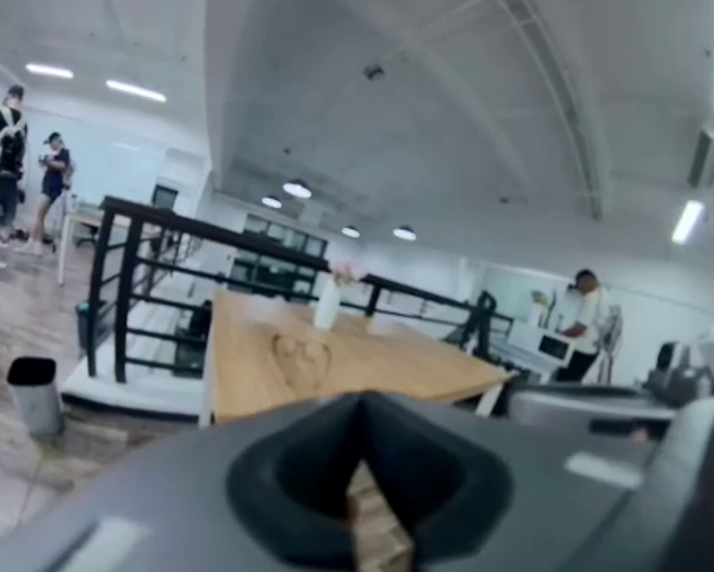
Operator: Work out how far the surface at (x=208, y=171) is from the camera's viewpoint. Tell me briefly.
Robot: I'd estimate 4.10 m.
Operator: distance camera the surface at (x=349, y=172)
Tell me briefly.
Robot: About 5.01 m from the camera.
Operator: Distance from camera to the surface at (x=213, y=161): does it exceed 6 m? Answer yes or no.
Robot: No
